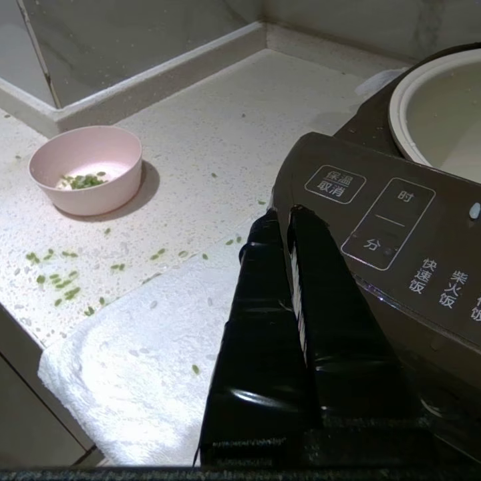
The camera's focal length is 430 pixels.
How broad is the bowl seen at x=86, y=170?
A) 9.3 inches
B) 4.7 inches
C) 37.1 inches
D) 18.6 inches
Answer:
B) 4.7 inches
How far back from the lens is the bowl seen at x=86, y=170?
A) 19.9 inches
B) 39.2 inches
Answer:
A) 19.9 inches
